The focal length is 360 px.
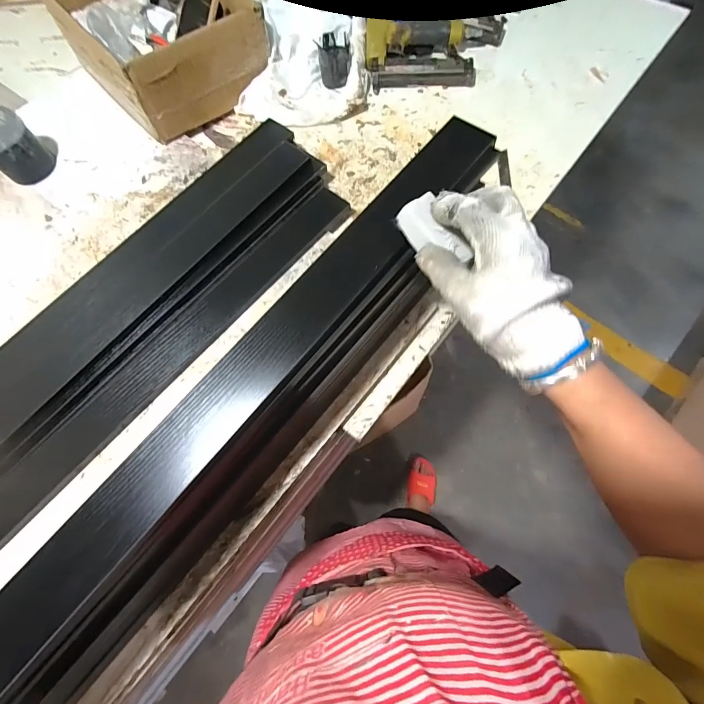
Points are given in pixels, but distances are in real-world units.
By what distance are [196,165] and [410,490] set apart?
1.087 meters

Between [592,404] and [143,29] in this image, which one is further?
[143,29]

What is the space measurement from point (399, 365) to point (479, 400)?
941 mm

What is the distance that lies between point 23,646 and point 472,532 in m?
1.308

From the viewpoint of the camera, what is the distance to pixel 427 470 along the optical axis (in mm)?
1253

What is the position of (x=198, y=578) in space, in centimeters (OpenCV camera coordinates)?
(-16.9, 25.1, 39.8)

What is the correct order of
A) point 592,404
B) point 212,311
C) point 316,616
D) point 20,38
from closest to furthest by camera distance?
point 592,404 → point 316,616 → point 212,311 → point 20,38

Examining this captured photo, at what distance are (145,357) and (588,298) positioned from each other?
184.2cm

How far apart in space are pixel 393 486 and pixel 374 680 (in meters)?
1.156

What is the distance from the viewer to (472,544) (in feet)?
4.216

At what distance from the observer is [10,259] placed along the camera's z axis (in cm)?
54.7

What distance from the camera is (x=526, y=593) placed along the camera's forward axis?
3.893ft

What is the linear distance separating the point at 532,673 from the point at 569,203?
2.258 m

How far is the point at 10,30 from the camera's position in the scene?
0.759 m

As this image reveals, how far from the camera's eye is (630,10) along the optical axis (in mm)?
713

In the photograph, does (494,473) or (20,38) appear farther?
(494,473)

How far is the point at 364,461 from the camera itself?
1292 mm

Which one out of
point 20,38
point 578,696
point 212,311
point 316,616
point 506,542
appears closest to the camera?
point 578,696

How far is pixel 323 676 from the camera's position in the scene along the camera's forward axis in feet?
0.647

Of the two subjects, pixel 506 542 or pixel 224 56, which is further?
pixel 506 542

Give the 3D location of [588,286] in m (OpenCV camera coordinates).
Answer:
(1.092, -0.301, 1.659)

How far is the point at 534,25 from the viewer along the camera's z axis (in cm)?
71.3

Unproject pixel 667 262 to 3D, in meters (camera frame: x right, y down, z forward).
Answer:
(1.481, -0.422, 1.691)
